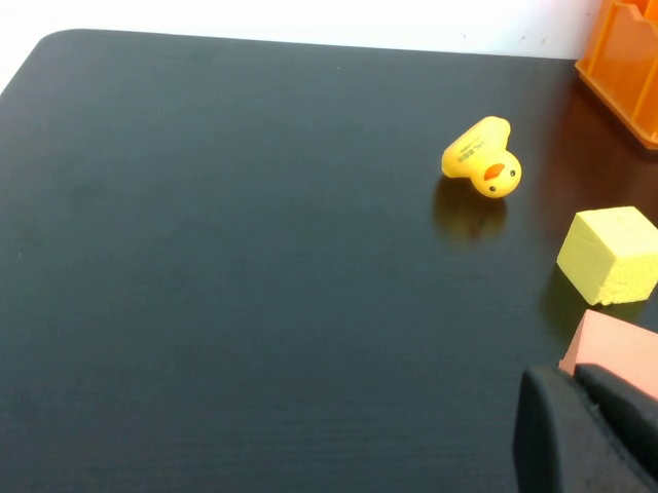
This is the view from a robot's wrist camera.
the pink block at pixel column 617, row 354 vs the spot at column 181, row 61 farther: spot at column 181, row 61
